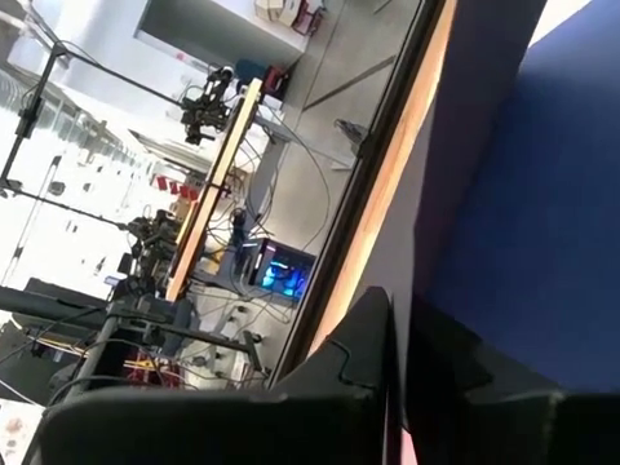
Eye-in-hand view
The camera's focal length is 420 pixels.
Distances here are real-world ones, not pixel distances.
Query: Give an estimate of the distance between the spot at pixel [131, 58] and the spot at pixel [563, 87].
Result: 17.3 feet
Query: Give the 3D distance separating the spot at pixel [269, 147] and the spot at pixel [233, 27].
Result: 9.9 feet
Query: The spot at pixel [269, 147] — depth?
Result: 9.9 feet
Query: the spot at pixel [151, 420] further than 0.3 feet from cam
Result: No
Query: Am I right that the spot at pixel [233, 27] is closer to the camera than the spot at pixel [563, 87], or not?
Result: No
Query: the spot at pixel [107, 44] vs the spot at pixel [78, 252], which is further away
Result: The spot at pixel [107, 44]
